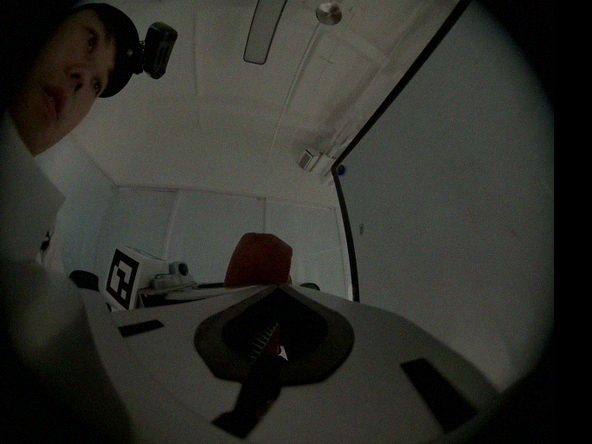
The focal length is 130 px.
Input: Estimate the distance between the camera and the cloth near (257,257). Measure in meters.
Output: About 0.15 m.
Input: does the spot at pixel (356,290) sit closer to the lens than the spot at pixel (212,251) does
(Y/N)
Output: Y.
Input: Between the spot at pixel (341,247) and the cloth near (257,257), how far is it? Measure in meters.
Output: About 2.01 m.
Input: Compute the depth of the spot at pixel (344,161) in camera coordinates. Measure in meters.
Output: About 0.31 m.
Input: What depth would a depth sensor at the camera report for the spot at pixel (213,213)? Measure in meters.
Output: About 1.55 m.
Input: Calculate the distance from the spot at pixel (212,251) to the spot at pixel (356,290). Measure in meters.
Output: About 1.51 m.
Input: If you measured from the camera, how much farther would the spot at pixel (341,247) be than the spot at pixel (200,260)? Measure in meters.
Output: About 0.53 m.
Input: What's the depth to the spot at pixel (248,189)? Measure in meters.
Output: About 1.76 m.
